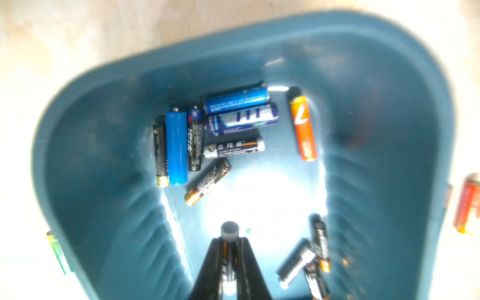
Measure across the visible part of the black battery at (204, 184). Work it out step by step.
Real size ≈ 4.5 cm
Opposite edges: (186, 203), (228, 161)
Apparent size = √((228 - 186)² + (203 - 161)²) = 59 px
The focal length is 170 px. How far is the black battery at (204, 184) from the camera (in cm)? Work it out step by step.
Depth = focal length · real size / apparent size = 170 · 4.5 / 59 = 13.0 cm
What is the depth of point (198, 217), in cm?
14.4
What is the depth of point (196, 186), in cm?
12.9
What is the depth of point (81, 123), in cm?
7.2
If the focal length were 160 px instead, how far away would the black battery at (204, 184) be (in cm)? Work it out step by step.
Depth = focal length · real size / apparent size = 160 · 4.5 / 59 = 12.2 cm
